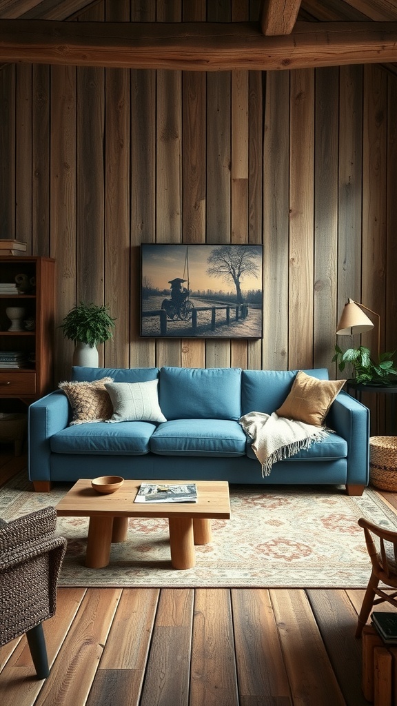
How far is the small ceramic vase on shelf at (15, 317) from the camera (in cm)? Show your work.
Edges: (15, 306), (15, 331)
Actual span ≈ 20.8 cm
Span in pixels = 331 − 306 = 25 px
Focal length ≈ 600 px
Depth = focal length × actual span / span in pixels = 600 × 20.8 / 25 = 499.2 cm
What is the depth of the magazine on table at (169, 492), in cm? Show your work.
Edges: (136, 494), (197, 493)
Actual span ≈ 30.6 cm
Span in pixels = √((197 − 136)² + (494 − 493)²) = 61 px
Depth = focal length × actual span / span in pixels = 600 × 30.6 / 61 = 301.0 cm
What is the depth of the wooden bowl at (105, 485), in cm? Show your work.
Edges: (91, 485), (123, 481)
Actual span ≈ 16.6 cm
Span in pixels = √((123 − 91)² + (485 − 481)²) = 32 px
Depth = focal length × actual span / span in pixels = 600 × 16.6 / 32 = 311.2 cm
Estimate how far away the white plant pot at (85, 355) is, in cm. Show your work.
Edges: (73, 355), (98, 355)
Actual span ≈ 21.0 cm
Span in pixels = 98 − 73 = 25 px
Depth = focal length × actual span / span in pixels = 600 × 21.0 / 25 = 504.0 cm
